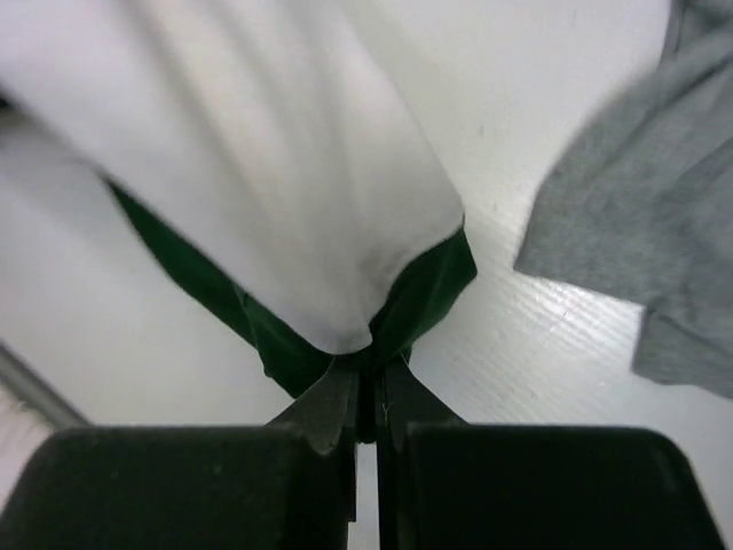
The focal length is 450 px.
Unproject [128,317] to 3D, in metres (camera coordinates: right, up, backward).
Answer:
(-0.142, -0.023, -0.262)

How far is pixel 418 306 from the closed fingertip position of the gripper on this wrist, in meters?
0.02

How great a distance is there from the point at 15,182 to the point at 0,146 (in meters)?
0.03

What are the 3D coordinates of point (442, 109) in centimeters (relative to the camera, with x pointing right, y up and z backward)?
(3.4, 8.2, -21.8)

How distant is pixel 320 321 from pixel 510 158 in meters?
0.13

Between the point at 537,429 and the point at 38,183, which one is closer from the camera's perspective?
the point at 537,429

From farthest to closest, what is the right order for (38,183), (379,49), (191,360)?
(38,183), (191,360), (379,49)

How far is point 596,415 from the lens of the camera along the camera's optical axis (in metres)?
0.21

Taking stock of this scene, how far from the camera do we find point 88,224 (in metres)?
0.27

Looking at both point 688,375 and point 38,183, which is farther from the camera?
point 38,183

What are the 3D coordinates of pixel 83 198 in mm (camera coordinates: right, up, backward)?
(-172, 47, -266)

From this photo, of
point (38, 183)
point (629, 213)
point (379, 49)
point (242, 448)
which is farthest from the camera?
point (38, 183)

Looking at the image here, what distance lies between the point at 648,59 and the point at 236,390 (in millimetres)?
258

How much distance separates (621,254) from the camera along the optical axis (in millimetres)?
195

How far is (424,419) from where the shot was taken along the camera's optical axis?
8.1 centimetres

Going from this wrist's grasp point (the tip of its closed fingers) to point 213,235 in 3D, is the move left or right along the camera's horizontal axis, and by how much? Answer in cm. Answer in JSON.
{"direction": "left", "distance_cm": 4.9}

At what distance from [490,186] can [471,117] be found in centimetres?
3.4

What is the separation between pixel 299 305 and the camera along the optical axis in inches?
5.43

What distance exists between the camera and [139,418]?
26.4 centimetres

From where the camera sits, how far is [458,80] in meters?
0.22

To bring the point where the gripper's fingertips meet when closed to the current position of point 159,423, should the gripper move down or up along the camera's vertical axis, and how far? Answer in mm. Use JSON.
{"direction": "down", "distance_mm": 61}

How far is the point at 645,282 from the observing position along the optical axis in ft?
0.64

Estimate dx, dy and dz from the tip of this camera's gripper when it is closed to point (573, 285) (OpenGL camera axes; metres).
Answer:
(0.095, 0.020, -0.059)

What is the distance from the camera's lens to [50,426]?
0.914ft

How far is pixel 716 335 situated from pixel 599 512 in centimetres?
18.9

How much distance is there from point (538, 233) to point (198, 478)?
20.0 centimetres

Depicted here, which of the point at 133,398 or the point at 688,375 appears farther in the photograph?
the point at 133,398
